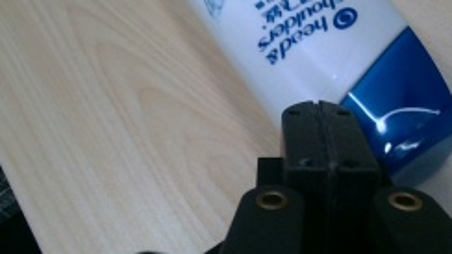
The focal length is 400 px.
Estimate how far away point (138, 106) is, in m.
0.176
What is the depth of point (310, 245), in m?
0.076
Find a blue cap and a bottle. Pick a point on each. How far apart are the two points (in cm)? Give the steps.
Blue cap: pixel (399, 99), depth ~ 11.6 cm
Bottle: pixel (317, 41), depth ~ 12.5 cm
Difference in the image plane ~ 2.9 cm
Depth difference = 12.5 - 11.6 = 0.9 cm
Straight-line distance = sqrt(difference in the image plane**2 + depth difference**2) = sqrt(2.9**2 + 0.9**2) = 3.0 cm
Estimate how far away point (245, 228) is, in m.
0.063
